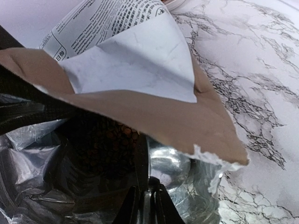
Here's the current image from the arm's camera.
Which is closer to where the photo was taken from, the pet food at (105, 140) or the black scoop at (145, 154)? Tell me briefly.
The black scoop.
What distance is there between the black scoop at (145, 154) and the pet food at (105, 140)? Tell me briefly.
Around 12 cm.
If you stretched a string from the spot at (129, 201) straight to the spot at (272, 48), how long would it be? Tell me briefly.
Just about 29 cm.
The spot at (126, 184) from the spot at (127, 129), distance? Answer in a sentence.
It's about 7 cm.
